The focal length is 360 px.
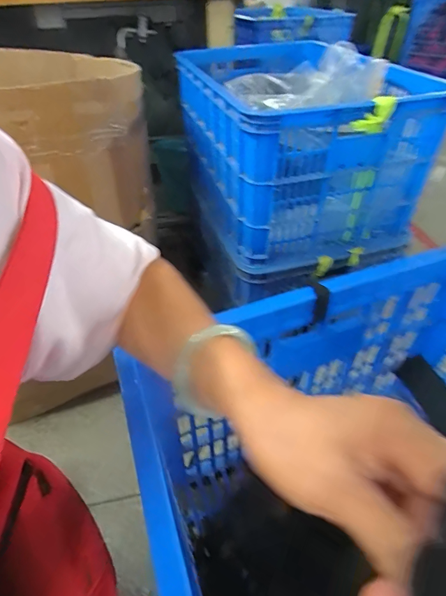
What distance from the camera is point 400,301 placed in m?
0.609

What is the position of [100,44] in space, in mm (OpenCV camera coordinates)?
(-350, -724, 979)

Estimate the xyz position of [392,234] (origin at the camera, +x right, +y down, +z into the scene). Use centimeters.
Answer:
(38.2, -14.6, 81.9)

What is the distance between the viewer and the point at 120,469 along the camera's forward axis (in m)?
0.760

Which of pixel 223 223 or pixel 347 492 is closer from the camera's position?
pixel 347 492

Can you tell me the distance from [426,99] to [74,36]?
0.932 meters

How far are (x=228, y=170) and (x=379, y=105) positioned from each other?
0.940 feet

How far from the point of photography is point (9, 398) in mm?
188

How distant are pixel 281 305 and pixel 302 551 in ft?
1.372

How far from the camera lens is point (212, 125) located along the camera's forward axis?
2.459 feet

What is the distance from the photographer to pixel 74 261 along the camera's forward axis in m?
0.259

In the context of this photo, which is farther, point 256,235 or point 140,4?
point 140,4

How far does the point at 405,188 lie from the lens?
2.360ft

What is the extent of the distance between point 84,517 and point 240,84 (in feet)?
2.518

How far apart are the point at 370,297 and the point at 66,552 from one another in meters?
0.492

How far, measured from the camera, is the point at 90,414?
83.6cm

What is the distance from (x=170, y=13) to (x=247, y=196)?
0.668m

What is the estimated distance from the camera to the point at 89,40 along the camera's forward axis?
971mm

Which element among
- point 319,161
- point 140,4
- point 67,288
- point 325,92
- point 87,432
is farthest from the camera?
point 140,4

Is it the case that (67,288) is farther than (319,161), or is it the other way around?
(319,161)

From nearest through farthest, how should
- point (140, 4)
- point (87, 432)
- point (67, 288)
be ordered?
point (67, 288) → point (87, 432) → point (140, 4)

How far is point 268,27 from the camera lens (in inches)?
52.14

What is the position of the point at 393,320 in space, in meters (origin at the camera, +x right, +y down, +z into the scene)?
(0.295, 0.038, 0.639)
